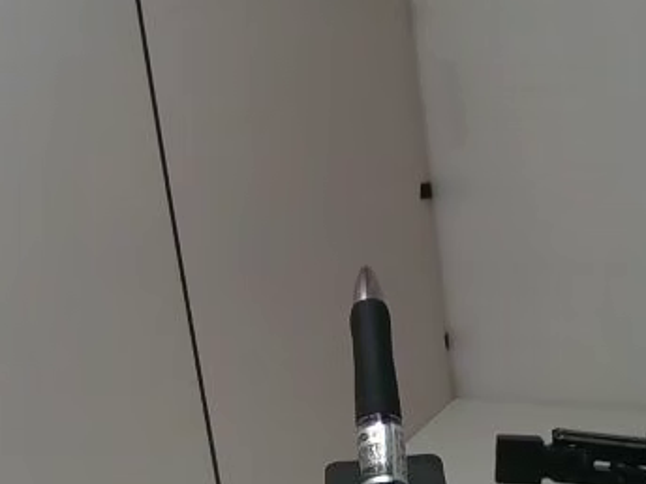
Input: How much farther from the camera is the spot at (459,27) than the spot at (184,119)?
Output: 25.6 cm
Input: What's the depth to the spot at (136,158)?
Output: 47.7 cm
Input: Camera-to-spot at (241,87) range?
Output: 56.5 cm
